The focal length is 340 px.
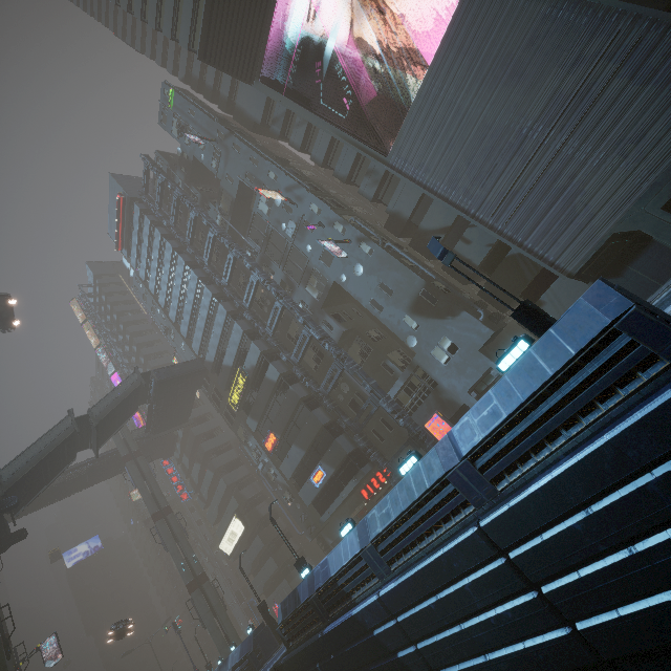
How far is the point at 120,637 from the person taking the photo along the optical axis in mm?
33125

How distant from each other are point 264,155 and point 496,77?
21220 mm

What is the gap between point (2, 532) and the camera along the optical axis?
25.4 m

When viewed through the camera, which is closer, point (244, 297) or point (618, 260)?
point (618, 260)

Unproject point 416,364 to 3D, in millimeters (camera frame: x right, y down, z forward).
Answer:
(5794, 2056, 23922)

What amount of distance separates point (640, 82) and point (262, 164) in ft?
84.4

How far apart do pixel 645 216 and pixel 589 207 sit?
1.99 meters

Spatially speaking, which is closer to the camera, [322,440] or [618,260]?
[618,260]

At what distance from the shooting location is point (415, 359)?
2391cm

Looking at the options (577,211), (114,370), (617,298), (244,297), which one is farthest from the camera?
(114,370)

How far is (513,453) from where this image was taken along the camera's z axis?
8.64 meters

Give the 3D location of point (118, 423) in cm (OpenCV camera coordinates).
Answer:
(-2240, 906, 3472)

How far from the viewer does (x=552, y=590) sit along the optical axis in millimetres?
8250

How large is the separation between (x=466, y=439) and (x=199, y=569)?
4219 centimetres

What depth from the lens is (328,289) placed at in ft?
91.9

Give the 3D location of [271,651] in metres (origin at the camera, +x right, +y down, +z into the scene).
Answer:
(-4.57, 22.41, 23.78)

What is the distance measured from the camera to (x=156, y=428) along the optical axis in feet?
138

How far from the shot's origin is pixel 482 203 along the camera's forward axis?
17688 mm

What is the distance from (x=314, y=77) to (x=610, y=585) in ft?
171

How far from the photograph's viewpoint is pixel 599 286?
24.4ft

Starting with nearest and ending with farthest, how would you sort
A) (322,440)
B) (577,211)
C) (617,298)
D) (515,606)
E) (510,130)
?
(617,298) → (515,606) → (577,211) → (510,130) → (322,440)

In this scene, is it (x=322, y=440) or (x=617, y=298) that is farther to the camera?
(x=322, y=440)

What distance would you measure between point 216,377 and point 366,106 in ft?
124
